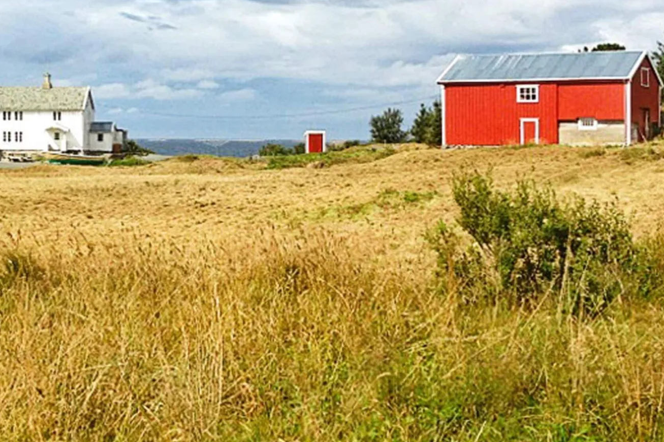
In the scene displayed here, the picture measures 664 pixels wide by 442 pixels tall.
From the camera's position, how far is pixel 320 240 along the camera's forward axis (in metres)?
8.48

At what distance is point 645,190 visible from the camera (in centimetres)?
1954

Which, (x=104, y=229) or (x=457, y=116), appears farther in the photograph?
(x=457, y=116)

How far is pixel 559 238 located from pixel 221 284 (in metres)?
2.85

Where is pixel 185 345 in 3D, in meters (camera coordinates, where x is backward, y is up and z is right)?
(-5.54, -0.68, -0.80)

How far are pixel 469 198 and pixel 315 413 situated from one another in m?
4.09

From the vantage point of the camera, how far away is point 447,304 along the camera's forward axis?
669 cm

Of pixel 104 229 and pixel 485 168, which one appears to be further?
pixel 485 168

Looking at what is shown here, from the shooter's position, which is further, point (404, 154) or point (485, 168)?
point (404, 154)

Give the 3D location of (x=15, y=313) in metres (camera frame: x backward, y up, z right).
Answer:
(-6.67, -0.60, -2.07)

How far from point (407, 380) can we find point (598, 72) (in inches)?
1693

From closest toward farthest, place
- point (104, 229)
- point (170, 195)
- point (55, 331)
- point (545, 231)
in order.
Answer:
1. point (55, 331)
2. point (545, 231)
3. point (104, 229)
4. point (170, 195)

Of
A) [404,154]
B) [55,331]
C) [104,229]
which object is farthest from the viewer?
[404,154]

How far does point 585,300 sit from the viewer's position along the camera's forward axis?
764 cm

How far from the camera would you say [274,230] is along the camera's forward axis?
9078 mm

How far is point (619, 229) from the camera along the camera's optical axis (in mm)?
8760

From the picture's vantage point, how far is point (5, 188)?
25.0 m

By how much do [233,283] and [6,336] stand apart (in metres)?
1.87

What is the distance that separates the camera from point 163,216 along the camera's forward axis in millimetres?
19466

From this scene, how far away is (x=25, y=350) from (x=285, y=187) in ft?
64.5

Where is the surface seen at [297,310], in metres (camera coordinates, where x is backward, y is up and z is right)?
(-6.66, -0.58, -0.23)

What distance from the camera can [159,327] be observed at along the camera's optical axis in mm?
6366

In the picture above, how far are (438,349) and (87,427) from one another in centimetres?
203
